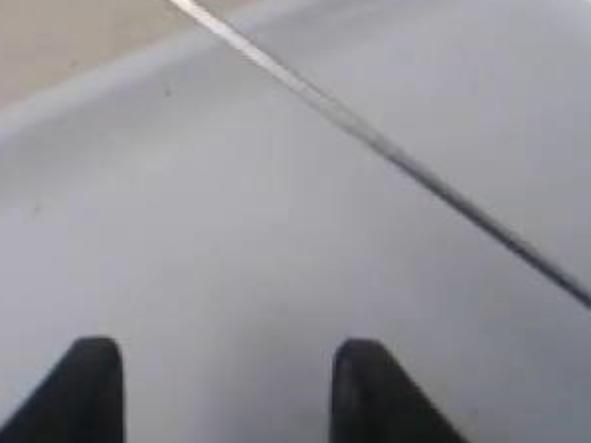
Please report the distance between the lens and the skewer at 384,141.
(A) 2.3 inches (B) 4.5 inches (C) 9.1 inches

(C) 9.1 inches

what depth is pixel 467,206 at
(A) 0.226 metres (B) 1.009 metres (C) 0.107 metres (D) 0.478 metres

(A) 0.226 metres

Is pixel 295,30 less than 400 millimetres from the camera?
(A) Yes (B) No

(A) Yes

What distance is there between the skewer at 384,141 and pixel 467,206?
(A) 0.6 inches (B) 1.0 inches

(B) 1.0 inches

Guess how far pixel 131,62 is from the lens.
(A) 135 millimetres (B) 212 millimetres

(B) 212 millimetres

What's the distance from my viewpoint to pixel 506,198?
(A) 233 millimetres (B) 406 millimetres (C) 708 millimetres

(A) 233 millimetres

